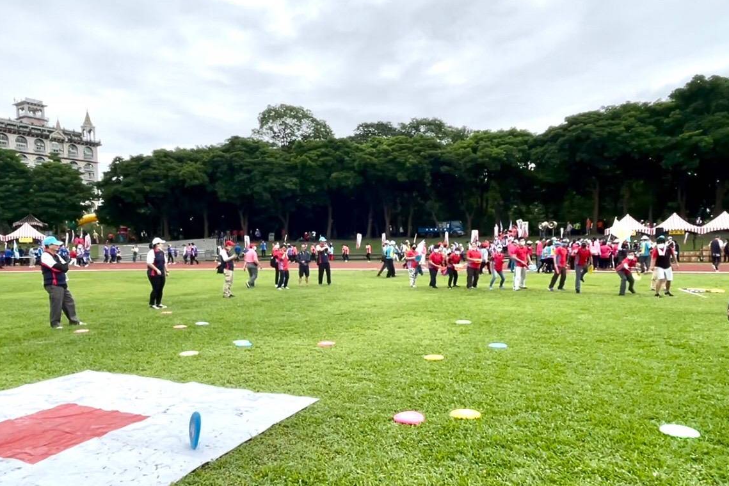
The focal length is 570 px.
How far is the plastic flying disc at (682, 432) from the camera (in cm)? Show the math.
Edge pixels: (658, 428), (700, 435)
True size ≈ 33.6 cm
Apparent size = √((700 − 658)² + (435 − 428)²) = 43 px
Depth = focal length × true size / apparent size = 570 × 33.6 / 43 = 445.4 cm
